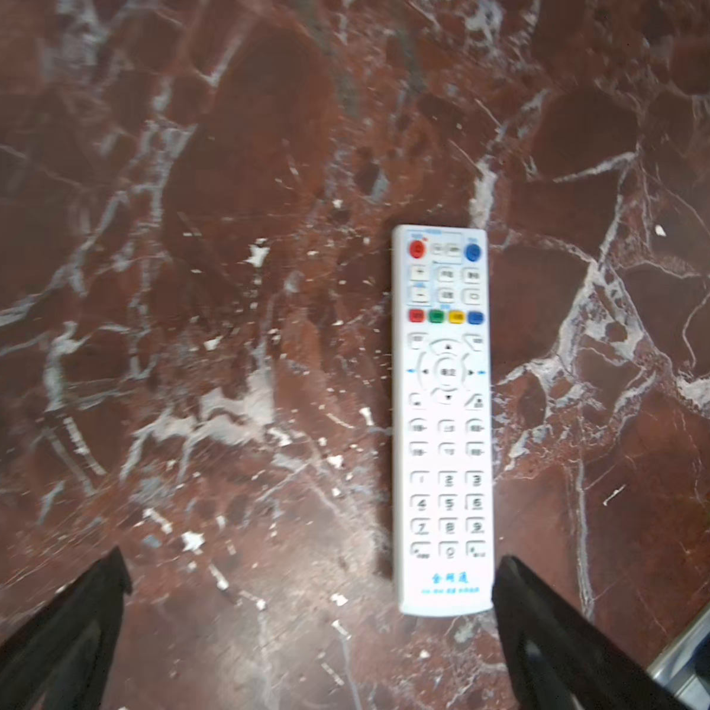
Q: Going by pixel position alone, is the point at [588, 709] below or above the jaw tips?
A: below
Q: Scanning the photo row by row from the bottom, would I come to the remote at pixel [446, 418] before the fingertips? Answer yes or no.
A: no
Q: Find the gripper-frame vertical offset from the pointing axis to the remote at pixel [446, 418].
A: down by 1.2in
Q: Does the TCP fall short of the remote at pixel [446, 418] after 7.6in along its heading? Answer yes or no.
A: no
